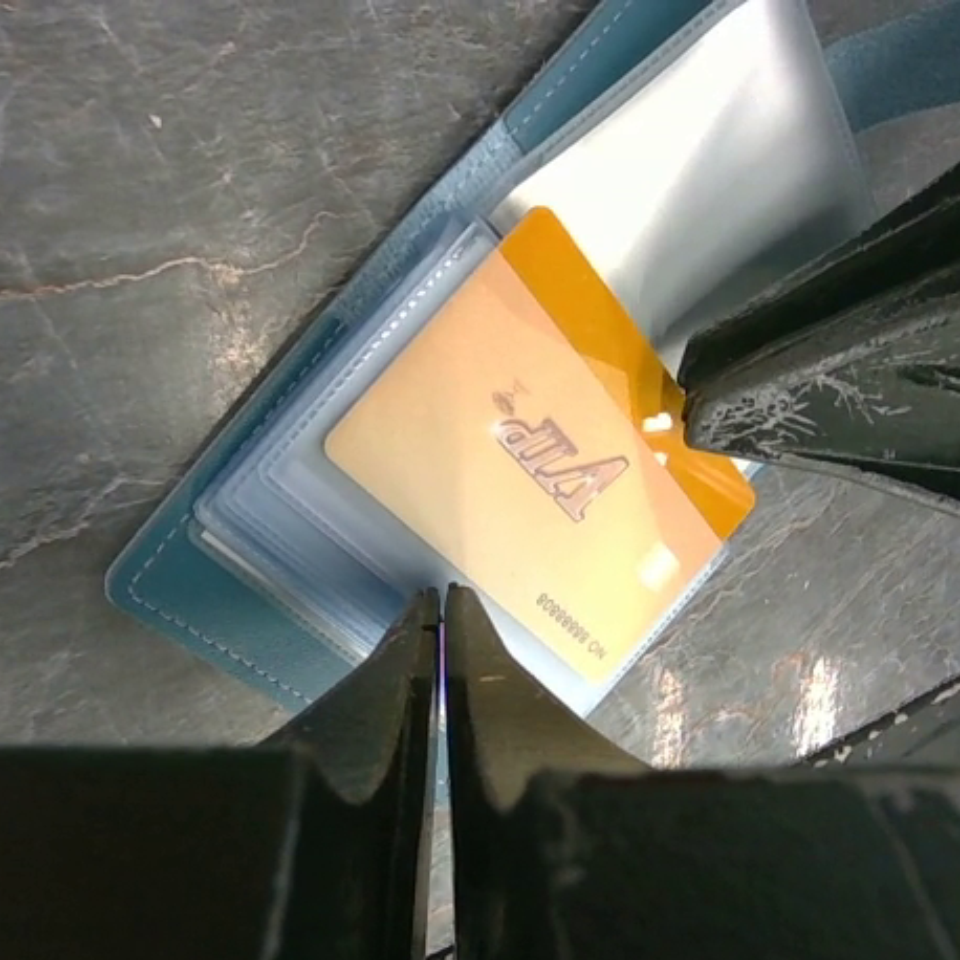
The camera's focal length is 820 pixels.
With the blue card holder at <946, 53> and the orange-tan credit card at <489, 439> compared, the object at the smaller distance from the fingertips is the orange-tan credit card.
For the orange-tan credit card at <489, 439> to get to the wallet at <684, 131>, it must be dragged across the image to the right.
